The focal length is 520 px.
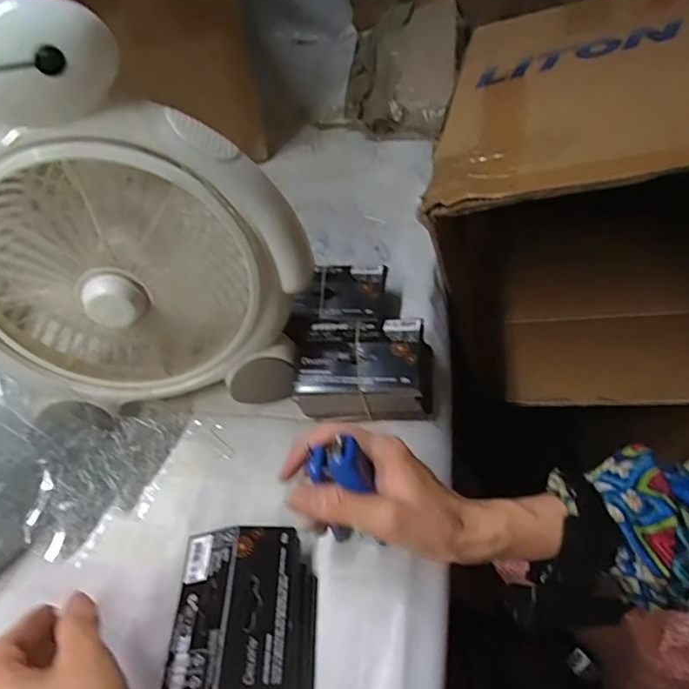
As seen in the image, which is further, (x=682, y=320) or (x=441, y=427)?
(x=682, y=320)

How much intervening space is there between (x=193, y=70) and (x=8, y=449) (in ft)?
1.458

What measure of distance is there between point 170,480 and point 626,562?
13.07 inches

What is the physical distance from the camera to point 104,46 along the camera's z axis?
30.9 cm

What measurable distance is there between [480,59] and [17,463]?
807 mm

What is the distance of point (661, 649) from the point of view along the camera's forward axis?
40.3cm

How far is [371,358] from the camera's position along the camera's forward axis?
416 millimetres

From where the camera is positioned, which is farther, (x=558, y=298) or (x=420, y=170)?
(x=558, y=298)

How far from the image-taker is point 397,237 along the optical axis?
1.958ft

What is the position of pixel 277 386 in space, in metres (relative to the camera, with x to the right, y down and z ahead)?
(-0.056, 0.036, 0.444)

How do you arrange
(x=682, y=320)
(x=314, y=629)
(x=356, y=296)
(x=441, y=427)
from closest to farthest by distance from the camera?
1. (x=314, y=629)
2. (x=441, y=427)
3. (x=356, y=296)
4. (x=682, y=320)

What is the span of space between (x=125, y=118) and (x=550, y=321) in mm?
617

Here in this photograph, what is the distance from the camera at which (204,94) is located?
62.2 centimetres

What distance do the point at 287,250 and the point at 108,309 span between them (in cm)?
12.8

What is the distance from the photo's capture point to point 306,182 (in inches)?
26.69

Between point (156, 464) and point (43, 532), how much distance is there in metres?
0.087

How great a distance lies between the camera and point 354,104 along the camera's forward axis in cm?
78.4

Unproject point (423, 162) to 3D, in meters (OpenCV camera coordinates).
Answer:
(0.101, -0.232, 0.675)

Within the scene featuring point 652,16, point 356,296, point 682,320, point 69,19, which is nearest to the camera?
point 69,19

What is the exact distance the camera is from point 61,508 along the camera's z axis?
386 mm

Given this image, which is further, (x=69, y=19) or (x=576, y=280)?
(x=576, y=280)

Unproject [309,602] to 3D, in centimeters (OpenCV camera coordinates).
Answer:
(-2.3, 16.9, 33.3)

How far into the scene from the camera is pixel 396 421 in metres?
0.426
